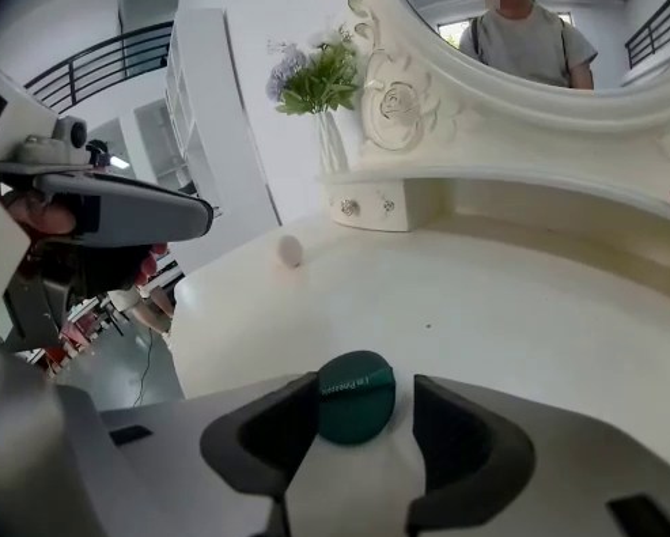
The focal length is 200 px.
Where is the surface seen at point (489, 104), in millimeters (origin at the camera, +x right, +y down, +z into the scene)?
(187, -216, 175)

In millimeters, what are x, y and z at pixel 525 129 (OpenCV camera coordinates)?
(233, -183, 165)

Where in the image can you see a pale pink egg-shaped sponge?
(291, 250)

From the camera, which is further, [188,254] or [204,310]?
[188,254]

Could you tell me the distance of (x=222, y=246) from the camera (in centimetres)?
102.0

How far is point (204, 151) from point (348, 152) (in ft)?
2.80

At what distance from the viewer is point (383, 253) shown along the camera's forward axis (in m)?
0.24

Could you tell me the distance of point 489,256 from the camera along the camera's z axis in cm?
18.0

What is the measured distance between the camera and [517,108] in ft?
0.50

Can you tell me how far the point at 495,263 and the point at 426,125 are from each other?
242 millimetres

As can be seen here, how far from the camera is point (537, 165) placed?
170mm

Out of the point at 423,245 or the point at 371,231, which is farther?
the point at 371,231

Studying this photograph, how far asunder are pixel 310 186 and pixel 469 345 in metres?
0.77

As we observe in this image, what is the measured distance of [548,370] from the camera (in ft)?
0.24

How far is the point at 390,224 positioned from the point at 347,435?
25.4cm

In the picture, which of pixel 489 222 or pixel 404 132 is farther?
pixel 404 132

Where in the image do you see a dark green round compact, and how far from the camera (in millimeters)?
[355, 397], 94 millimeters

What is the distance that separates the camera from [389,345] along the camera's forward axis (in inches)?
5.18

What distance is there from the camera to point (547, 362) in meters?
0.08
